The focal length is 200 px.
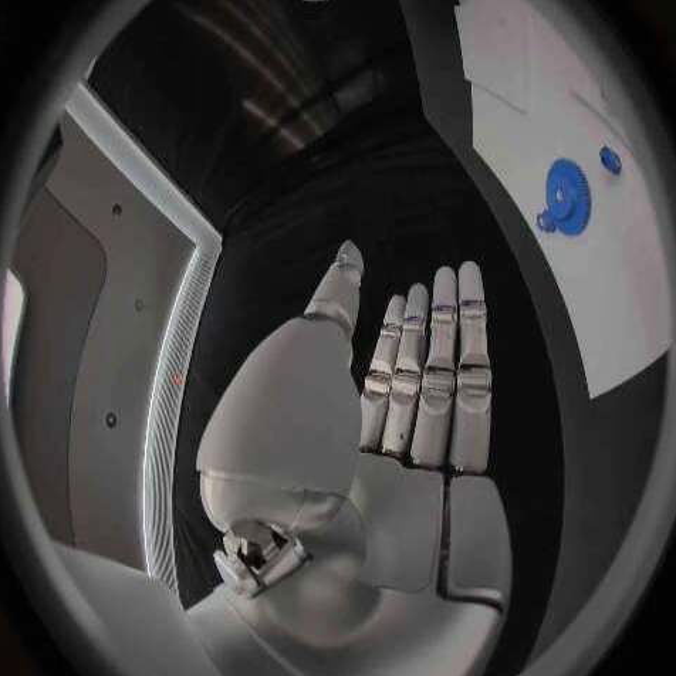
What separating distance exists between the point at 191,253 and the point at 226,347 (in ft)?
2.720

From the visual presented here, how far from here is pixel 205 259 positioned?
1.343 metres

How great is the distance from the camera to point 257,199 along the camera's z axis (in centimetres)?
130.2

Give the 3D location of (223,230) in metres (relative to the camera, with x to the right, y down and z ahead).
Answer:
(-1.050, -0.789, 1.496)

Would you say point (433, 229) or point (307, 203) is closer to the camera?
point (433, 229)

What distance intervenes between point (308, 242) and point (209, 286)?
0.983 metres

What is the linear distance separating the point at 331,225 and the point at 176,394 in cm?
140.3

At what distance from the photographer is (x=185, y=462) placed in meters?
0.967

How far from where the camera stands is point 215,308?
3.962ft

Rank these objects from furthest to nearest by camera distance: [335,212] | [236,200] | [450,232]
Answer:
[236,200] → [335,212] → [450,232]

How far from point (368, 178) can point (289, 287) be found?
0.655m

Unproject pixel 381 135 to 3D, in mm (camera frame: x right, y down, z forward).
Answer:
(271, -1034, 957)

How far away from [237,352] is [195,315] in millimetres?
671

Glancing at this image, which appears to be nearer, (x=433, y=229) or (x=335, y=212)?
(x=433, y=229)

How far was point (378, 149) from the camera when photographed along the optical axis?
3.191ft

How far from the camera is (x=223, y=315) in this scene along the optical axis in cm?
112.7

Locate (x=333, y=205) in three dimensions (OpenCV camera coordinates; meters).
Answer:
(-0.030, -0.590, 0.979)

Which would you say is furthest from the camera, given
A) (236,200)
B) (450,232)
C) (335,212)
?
(236,200)

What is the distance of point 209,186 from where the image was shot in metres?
1.148

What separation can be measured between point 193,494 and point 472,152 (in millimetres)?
1713

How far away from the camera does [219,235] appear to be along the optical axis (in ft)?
4.760

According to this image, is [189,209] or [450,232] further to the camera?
[189,209]

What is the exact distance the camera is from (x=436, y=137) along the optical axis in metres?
0.821
